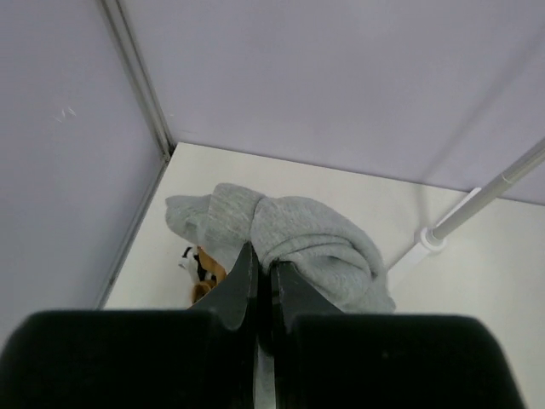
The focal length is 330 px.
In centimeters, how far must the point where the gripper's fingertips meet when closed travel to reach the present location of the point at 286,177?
63.3

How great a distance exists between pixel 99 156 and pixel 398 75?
532 mm

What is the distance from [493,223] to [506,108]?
0.279 meters

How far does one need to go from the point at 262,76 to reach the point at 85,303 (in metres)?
0.541

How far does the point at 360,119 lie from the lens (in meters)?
0.640

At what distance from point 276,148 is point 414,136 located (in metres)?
0.296

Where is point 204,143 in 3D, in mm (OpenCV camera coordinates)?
(-168, -156, 809)

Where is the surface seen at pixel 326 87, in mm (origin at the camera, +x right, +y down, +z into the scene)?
(94, -215, 591)

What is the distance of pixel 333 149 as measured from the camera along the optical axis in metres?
0.733

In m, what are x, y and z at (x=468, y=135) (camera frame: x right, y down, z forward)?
(0.367, -0.135, 0.620)

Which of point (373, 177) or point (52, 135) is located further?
point (373, 177)

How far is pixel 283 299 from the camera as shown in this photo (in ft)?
0.276

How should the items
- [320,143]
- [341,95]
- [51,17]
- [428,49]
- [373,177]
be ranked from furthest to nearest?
[373,177], [320,143], [341,95], [428,49], [51,17]

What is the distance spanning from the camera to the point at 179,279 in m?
0.646

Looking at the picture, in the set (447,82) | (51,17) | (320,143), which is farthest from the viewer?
(320,143)

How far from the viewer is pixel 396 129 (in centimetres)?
64.6

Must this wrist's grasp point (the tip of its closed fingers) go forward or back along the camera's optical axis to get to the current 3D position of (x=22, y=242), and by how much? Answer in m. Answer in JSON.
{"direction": "forward", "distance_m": 0.305}

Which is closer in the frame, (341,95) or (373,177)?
(341,95)

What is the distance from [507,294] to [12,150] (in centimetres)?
85.6

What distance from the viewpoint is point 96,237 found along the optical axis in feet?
2.053

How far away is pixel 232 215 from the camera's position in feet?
0.425

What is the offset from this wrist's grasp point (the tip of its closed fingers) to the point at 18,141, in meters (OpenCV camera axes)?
(-0.324, -0.103, 0.270)

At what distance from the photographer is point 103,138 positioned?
59.0cm

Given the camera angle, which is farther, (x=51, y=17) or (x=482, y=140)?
(x=482, y=140)

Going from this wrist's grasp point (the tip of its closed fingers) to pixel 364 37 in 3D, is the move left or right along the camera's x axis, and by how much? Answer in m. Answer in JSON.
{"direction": "right", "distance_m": 0.140}

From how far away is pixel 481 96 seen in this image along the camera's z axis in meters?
0.544

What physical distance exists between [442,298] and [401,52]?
455 mm
